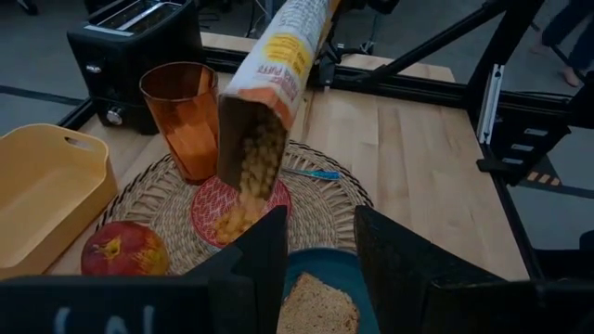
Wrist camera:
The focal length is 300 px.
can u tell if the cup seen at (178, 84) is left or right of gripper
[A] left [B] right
A
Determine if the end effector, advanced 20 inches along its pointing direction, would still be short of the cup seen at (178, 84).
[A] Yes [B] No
B
